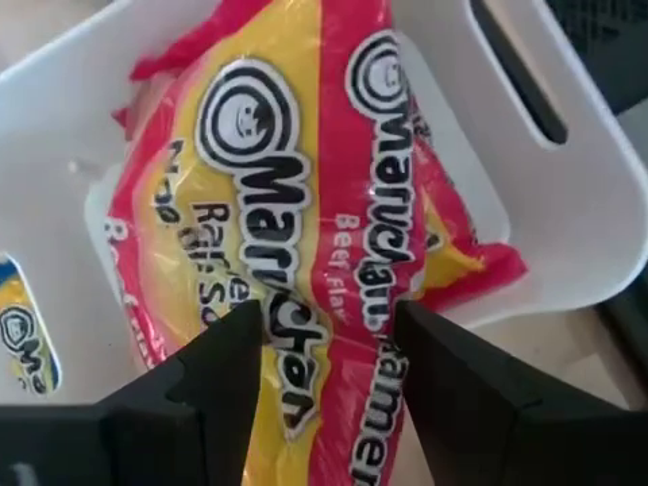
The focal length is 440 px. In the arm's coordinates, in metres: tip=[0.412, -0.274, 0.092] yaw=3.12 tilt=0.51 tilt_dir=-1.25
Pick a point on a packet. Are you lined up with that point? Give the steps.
Packet: at (266, 213)
Where the gripper would land: (329, 321)
Error right in the image ≈ -0.014 m
Error up in the image ≈ 0.025 m
Image right, in the arm's axes = (cos(yaw), sin(yaw)) = (cos(3.12), sin(3.12)) = (-1.000, 0.022)
Image up, in the arm's axes = (-sin(yaw), cos(yaw)) = (-0.022, -1.000)
Move = error right * image right + error up * image up = -0.014 * (-1.000, 0.022) + 0.025 * (-0.022, -1.000) = (0.013, -0.025) m
New position = tip + move = (0.412, -0.274) + (0.013, -0.025) = (0.425, -0.299) m
Length of the move = sqrt(0.013^2 + (-0.025)^2) = 0.028 m
Lined up (within 0.02 m)? 0.028 >= 0.02, so no
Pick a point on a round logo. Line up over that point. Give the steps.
Round logo: at (249, 112)
Where the gripper would land: (329, 321)
Error right in the image ≈ -0.017 m
Error up in the image ≈ 0.048 m
Image right, in the arm's axes = (cos(yaw), sin(yaw)) = (cos(3.12), sin(3.12)) = (-1.000, 0.022)
Image up, in the arm's axes = (-sin(yaw), cos(yaw)) = (-0.022, -1.000)
Move = error right * image right + error up * image up = -0.017 * (-1.000, 0.022) + 0.048 * (-0.022, -1.000) = (0.016, -0.048) m
New position = tip + move = (0.412, -0.274) + (0.016, -0.048) = (0.428, -0.322) m
Length of the move = sqrt(0.016^2 + (-0.048)^2) = 0.051 m
Lined up already (within 0.02 m)? 0.051 >= 0.02, so no
